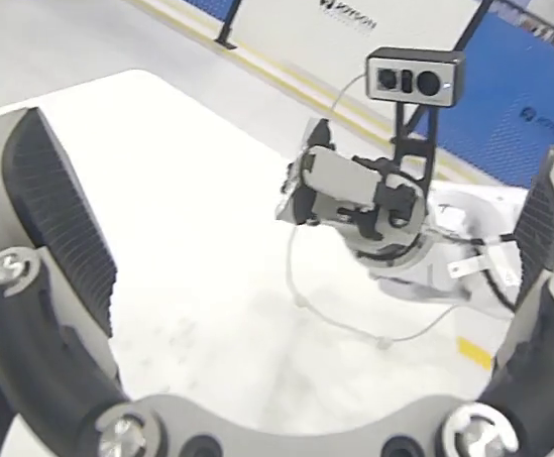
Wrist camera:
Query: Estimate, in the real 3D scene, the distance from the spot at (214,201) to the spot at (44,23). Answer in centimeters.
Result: 221.0 cm.
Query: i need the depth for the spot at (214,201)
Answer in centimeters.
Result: 58.9 cm.
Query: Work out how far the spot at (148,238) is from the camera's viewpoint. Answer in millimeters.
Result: 489 mm.
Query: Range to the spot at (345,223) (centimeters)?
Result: 30.9 cm.
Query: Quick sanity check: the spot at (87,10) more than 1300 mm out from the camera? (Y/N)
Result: Y.
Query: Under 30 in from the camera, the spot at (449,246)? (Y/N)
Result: Y.
